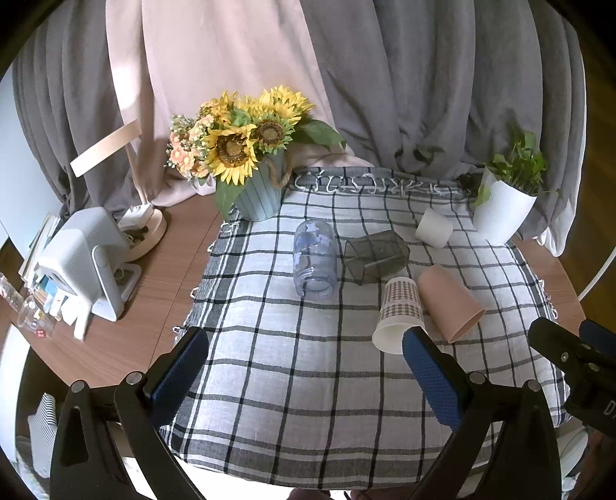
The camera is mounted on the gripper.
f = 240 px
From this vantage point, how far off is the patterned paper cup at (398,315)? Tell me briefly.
The patterned paper cup at (398,315) appears at a camera distance of 263 millimetres.

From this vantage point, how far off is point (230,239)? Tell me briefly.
Point (230,239) appears at a camera distance of 469 millimetres.

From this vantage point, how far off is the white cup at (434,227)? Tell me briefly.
The white cup at (434,227) appears at a camera distance of 387 millimetres.

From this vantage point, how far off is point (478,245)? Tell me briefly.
Point (478,245) appears at a camera distance of 414 millimetres.

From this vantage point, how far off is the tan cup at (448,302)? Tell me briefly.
The tan cup at (448,302) appears at a camera distance of 274 millimetres.

